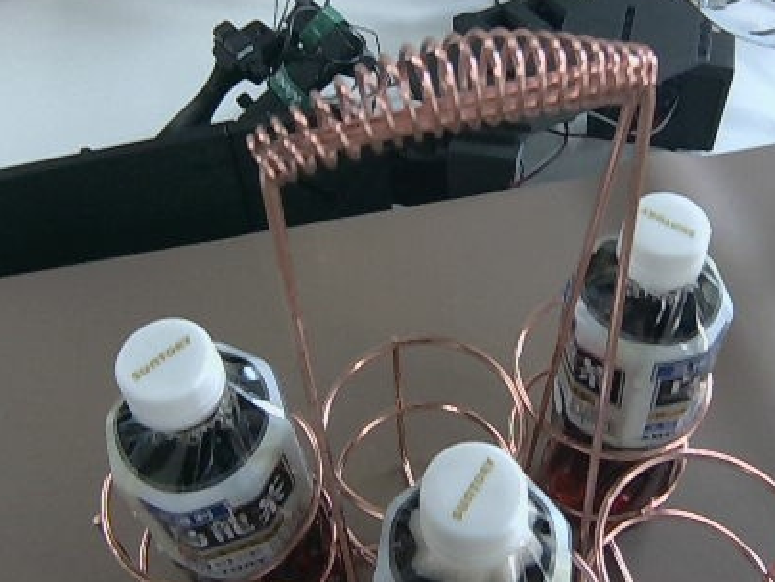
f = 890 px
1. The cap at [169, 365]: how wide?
around 1.2 in
